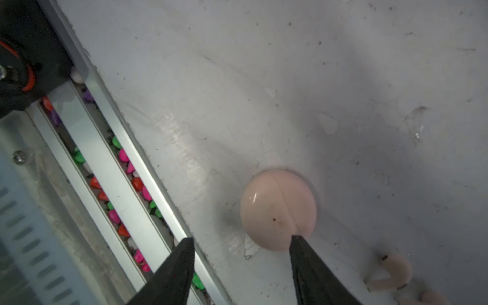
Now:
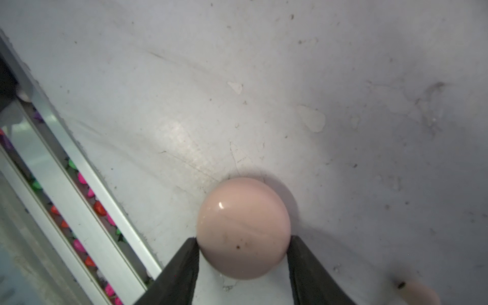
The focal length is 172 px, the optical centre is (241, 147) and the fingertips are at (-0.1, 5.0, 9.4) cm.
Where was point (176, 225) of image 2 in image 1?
[209, 202]
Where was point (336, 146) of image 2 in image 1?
[344, 146]
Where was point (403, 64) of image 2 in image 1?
[398, 90]
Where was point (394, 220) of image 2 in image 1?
[382, 208]
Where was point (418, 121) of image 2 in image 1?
[405, 133]
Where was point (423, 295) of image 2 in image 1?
[400, 266]
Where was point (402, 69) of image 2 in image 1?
[397, 93]
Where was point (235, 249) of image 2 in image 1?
[272, 220]
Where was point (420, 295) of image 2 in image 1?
[398, 266]
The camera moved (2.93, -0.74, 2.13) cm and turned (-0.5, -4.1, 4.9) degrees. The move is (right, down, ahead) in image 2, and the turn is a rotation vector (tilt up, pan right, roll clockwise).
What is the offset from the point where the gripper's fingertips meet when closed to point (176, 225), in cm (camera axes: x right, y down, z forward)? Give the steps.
Match in image 1: (209, 202)
Lens distortion: small
Corrected for the turn = (209, 202) rotated by (0.5, 4.1, -4.9) degrees = (226, 202)
Parallax in x = 226 - 176 = 50 px
Pixels from centre = 226 - 241 = -15 px
Depth = (focal length × move right - pixels from centre × move ahead) / parallax = (172 × 2.93 - (-15) × 2.13) / 50 = (503.96 - (-31.95)) / 50 = 535.91 / 50 = 10.7 cm
Right of the camera ≈ -4.1 cm
Down from the camera ≈ 4.6 cm
From the fingertips = (right, down, depth) - fingertips = (-4.1, 4.6, 10.7) - (-0.1, 5.0, 9.4) = (-4.0, -0.4, 1.3) cm
Between the fingers? maybe
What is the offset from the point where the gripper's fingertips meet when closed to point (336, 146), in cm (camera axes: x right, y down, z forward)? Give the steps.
Match in image 1: (344, 146)
Lens distortion: small
Corrected for the turn = (344, 146) rotated by (0.5, 4.1, -4.9) degrees = (361, 135)
Parallax in x = 361 - 336 = 25 px
Pixels from centre = 361 - 241 = 120 px
Depth = (focal length × move right - pixels from centre × move ahead) / parallax = (172 × 2.93 - 120 × 2.13) / 25 = (503.96 - 255.6) / 25 = 248.36 / 25 = 9.9 cm
Right of the camera = (x - centre x) × depth / focal length = (336 - 241) × 9.9 / 172 = 5.5 cm
Down from the camera = (y - centre y) × depth / focal length = (146 - 147) × 9.9 / 172 = -0.1 cm
From the fingertips = (right, down, depth) - fingertips = (5.5, -0.1, 9.9) - (-0.1, 5.0, 9.4) = (5.6, -5.1, 0.5) cm
Between the fingers? no
